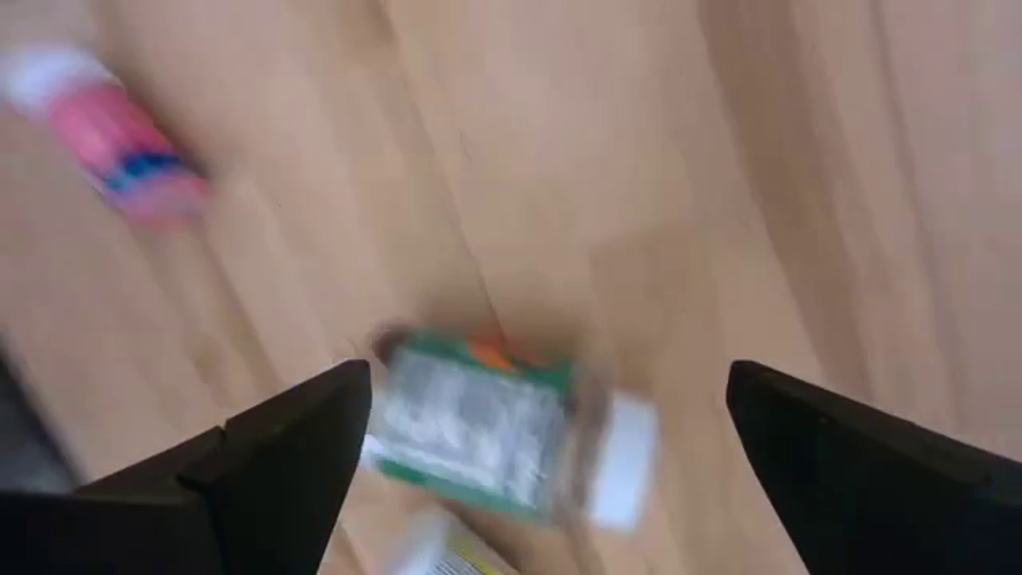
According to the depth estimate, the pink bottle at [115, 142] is twenty-two centimetres from the camera.
